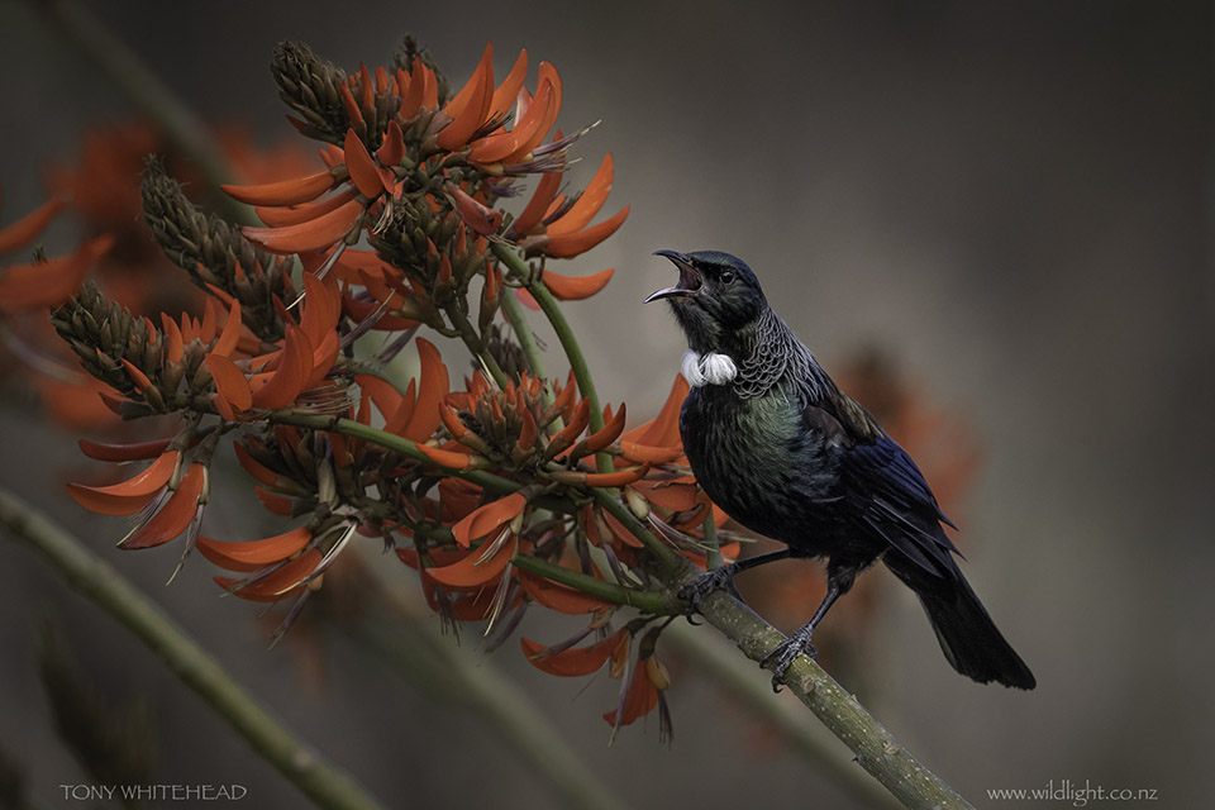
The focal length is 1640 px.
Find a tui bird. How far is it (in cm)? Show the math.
Pixel: (809, 467)
Edges: (657, 255), (1021, 687)
Apparent span = sqrt((1021 - 657)^2 + (687 - 255)^2) = 565 px
Actual span ≈ 29.7 cm
Distance = focal length * actual span / apparent span = 1640 * 29.7 / 565 = 86.2 cm
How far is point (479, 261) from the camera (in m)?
0.727
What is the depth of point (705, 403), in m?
0.837
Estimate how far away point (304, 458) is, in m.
0.718
